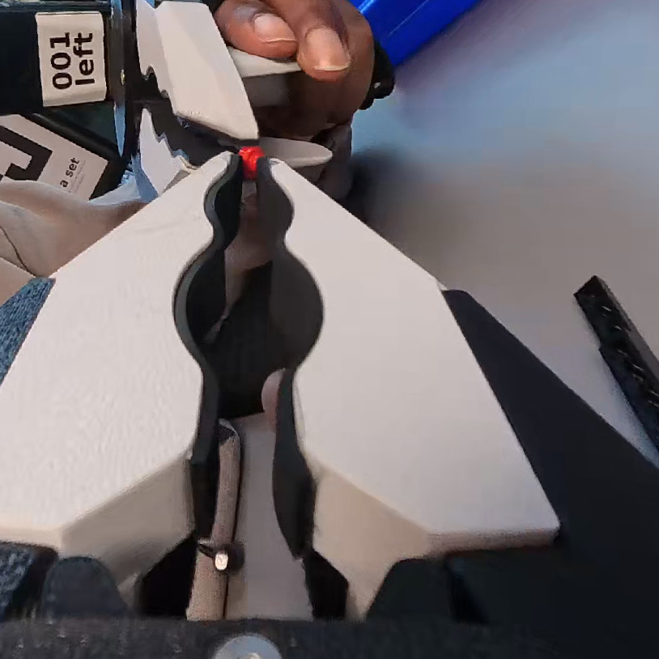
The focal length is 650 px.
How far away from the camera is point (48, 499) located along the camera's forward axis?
67mm

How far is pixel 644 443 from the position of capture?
0.514 feet

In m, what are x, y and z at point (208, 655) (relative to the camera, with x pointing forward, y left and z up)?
(0.055, 0.010, -0.025)

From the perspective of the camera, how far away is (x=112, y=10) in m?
0.247

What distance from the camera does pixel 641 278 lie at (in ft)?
0.576

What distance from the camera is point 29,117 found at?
0.752 m

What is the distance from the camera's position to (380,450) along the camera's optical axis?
0.076 meters

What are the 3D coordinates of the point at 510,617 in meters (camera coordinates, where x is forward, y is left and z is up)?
(0.064, -0.015, -0.024)

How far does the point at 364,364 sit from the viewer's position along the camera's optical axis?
85 mm

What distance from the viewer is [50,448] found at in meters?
0.071

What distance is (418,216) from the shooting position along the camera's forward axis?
31.0 cm
